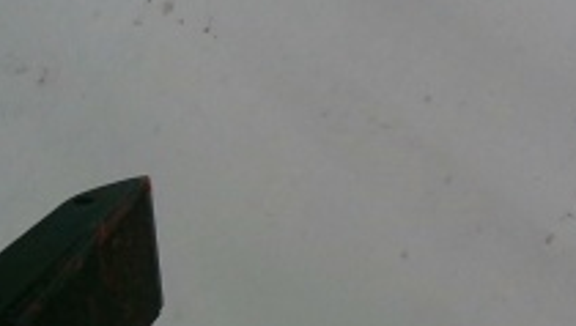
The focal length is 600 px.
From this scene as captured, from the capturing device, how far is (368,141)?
9.68 inches

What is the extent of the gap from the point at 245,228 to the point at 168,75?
0.078m

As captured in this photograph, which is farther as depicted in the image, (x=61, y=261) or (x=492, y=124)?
(x=492, y=124)

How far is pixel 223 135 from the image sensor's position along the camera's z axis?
263 mm

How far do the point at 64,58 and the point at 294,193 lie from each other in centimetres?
12.8

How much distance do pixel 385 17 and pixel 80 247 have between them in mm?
202

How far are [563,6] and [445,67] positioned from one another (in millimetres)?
54

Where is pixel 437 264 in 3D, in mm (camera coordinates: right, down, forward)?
(59, 40, 230)

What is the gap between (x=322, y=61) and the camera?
0.257 metres

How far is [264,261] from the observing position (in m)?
0.249

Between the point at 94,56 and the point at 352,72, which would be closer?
the point at 352,72

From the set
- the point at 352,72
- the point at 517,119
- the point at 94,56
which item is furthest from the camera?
the point at 94,56

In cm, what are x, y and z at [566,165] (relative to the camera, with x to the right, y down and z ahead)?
(10.9, 0.1, 22.3)

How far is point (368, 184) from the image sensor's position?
9.56 inches

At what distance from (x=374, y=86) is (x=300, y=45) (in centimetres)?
3.8

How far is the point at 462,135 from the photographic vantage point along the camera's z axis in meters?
0.236

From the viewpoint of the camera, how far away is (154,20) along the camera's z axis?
11.08 inches

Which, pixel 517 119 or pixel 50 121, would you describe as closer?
pixel 517 119

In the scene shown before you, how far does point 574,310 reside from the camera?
0.214 meters

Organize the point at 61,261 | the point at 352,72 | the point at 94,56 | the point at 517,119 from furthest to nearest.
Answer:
1. the point at 94,56
2. the point at 352,72
3. the point at 517,119
4. the point at 61,261

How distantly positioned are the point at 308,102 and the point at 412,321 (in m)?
0.100

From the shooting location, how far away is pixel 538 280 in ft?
0.718

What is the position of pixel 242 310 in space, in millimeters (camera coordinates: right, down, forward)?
(-18, 61, 248)
